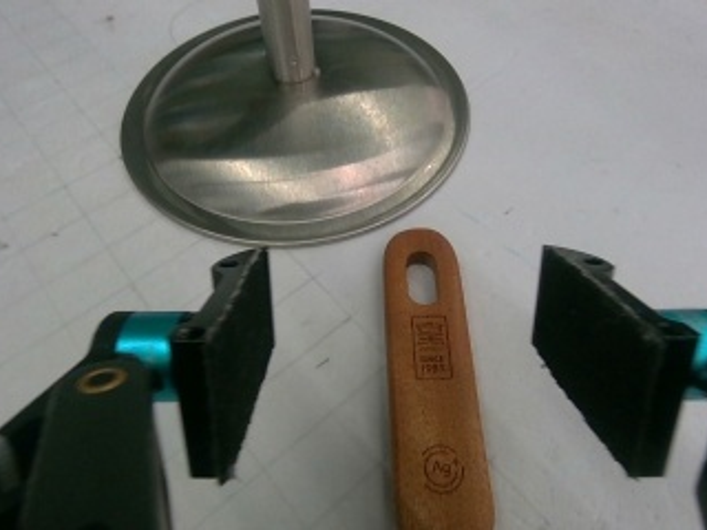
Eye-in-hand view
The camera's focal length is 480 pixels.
i need the depth for pixel column 268, row 199
17.2 centimeters
Judging from the image, how far is pixel column 51, row 54 from pixel column 69, row 45?
1.0 centimeters
Give me the depth of pixel column 69, row 45.
23.8 centimeters
